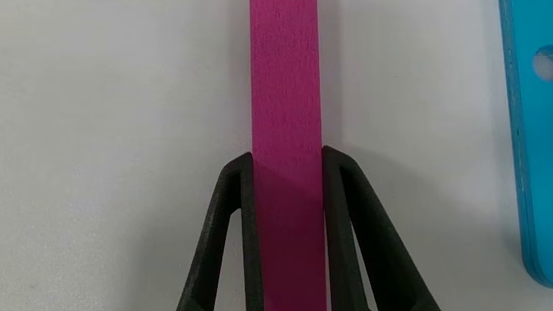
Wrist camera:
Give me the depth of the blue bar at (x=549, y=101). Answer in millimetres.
126 millimetres

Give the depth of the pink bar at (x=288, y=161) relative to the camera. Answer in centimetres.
12.0 centimetres

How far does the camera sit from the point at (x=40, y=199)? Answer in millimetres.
126 millimetres

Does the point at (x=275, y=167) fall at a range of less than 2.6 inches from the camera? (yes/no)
No

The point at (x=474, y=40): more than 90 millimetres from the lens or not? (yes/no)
Yes

